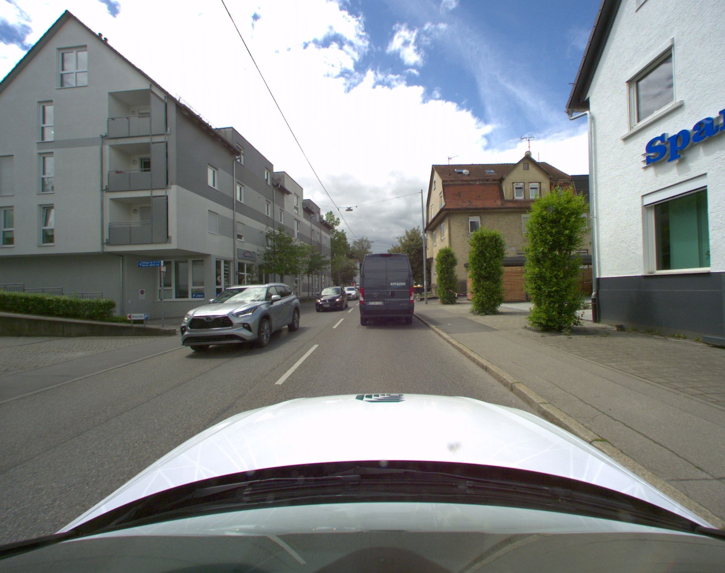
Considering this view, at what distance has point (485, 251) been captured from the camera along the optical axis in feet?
39.6

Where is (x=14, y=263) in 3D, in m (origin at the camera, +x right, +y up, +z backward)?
(-20.83, 1.37, -18.55)

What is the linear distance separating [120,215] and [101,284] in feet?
13.5

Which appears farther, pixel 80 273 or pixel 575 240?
pixel 80 273

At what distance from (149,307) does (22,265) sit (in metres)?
7.46

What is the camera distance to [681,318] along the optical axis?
6075 mm

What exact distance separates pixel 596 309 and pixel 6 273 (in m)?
30.2

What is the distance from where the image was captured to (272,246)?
77.8 feet

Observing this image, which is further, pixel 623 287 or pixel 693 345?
pixel 623 287

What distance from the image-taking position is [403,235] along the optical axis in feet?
134

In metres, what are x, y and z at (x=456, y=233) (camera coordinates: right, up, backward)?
(8.59, 4.73, -26.14)

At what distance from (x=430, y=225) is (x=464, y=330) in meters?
24.8

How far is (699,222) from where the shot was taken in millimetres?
5794

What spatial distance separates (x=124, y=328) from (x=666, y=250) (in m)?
16.5

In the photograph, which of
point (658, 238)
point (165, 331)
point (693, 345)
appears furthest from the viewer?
point (165, 331)

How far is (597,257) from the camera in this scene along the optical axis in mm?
8488

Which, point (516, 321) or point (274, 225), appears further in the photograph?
point (274, 225)

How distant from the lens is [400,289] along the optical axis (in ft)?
34.5

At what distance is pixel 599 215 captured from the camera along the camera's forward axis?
8.40 metres

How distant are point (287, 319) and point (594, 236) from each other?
983 cm

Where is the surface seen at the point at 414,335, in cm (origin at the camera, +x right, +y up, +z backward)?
(163, -150, -899)

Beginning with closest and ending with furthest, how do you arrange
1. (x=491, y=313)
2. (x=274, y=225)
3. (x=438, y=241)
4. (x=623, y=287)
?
(x=623, y=287)
(x=491, y=313)
(x=274, y=225)
(x=438, y=241)

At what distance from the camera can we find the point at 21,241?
1729cm
